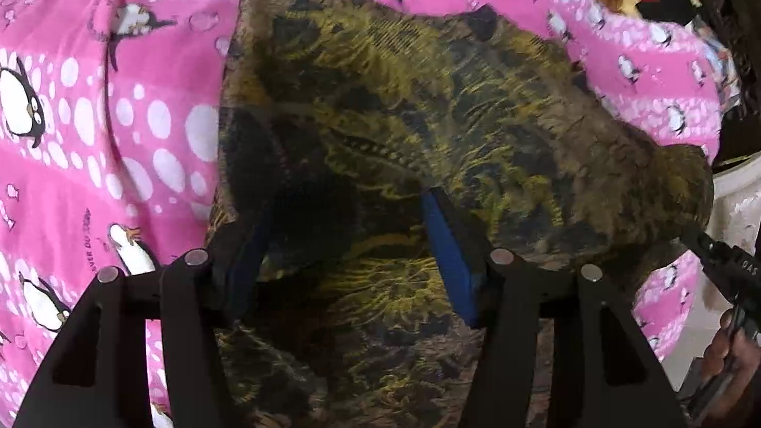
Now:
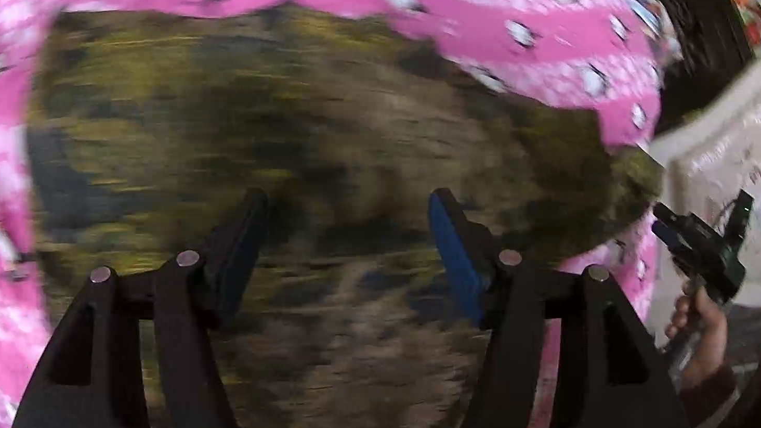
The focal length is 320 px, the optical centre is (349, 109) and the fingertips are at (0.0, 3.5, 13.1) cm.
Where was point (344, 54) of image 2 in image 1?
[548, 75]
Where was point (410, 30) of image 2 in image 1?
[572, 58]
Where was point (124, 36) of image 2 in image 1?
[336, 12]
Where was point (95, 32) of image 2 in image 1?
[296, 0]
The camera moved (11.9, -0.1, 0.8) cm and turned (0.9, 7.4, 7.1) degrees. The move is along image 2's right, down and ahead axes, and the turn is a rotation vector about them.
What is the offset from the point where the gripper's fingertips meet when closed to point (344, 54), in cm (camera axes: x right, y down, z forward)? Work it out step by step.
Same point in image 1: (548, 75)
Lens distortion: too large to triangulate
Depth by eye ≈ 20.8 cm
Right of the camera = (x - centre x) * depth / focal length = (344 - 349) * 20.8 / 320 = -0.3 cm
Down from the camera = (y - centre y) * depth / focal length = (54 - 109) * 20.8 / 320 = -3.6 cm
From the fingertips = (right, down, depth) - fingertips = (-0.3, -3.6, 20.8) - (0.0, 3.5, 13.1) = (-0.3, -7.1, 7.7) cm
Would closing now pinch that exact spot? no
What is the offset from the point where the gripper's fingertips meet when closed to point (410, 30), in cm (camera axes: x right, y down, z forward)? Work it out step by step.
Same point in image 1: (572, 58)
Lens distortion: too large to triangulate
Depth by eye ≈ 28.8 cm
Right of the camera ≈ 5.7 cm
Down from the camera ≈ -7.4 cm
From the fingertips = (right, down, depth) - fingertips = (5.7, -7.4, 28.8) - (0.0, 3.5, 13.1) = (5.7, -10.9, 15.7) cm
Would closing now pinch that exact spot? no
